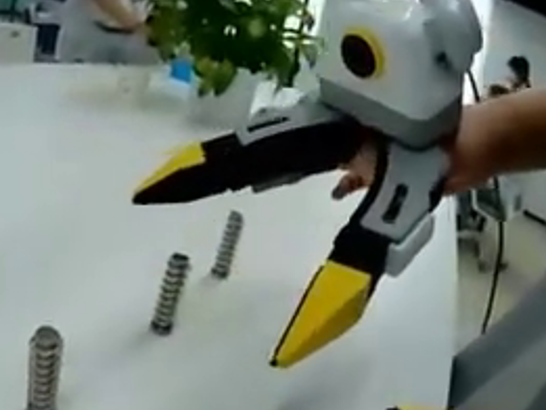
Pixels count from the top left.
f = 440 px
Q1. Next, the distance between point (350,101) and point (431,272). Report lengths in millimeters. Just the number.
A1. 339

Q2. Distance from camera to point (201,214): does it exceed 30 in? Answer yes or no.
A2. No

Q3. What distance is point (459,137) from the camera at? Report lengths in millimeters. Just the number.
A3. 250

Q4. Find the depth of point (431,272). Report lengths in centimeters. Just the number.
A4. 51.2

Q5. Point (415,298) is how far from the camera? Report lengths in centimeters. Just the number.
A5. 44.0

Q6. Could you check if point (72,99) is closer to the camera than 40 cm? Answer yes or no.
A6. No

